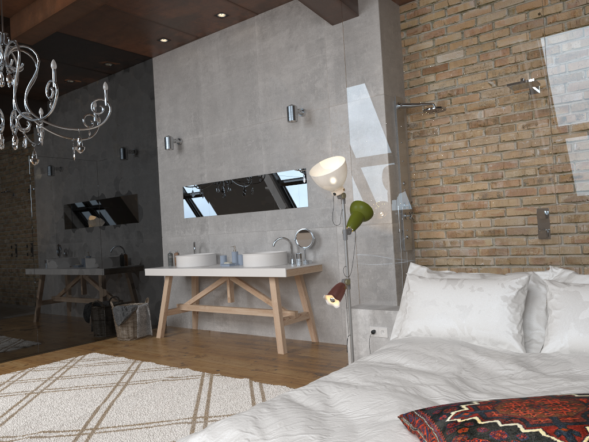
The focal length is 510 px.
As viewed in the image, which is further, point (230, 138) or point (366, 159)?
point (230, 138)

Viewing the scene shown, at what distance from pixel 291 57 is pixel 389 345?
3227 mm

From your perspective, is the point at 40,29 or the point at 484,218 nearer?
the point at 484,218

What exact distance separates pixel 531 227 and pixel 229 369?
8.21 feet

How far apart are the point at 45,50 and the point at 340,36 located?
3101mm

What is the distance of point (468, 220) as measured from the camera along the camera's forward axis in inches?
134

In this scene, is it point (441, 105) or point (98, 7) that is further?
point (98, 7)

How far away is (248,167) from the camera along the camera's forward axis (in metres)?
5.45

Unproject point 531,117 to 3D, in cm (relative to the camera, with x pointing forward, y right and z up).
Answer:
(314, 146, 64)

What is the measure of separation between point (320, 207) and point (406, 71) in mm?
1656

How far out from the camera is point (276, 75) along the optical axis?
17.0 ft

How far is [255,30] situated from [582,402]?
4779 millimetres

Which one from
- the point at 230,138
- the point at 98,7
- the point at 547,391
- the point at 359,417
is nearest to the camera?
the point at 359,417

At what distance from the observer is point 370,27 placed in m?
3.81

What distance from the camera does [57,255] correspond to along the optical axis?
5.31m

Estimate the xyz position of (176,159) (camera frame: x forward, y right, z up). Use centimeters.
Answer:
(618, -143, 74)

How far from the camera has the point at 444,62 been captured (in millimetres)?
3470

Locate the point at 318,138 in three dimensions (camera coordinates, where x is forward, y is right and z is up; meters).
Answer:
(4.89, 0.23, 0.79)

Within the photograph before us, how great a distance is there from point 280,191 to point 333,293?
1970 millimetres

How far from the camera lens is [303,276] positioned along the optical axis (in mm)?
5032

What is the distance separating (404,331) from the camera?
300 centimetres

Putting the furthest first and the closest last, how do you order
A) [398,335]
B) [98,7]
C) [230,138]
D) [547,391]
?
1. [230,138]
2. [98,7]
3. [398,335]
4. [547,391]

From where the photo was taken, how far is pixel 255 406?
2.02 m
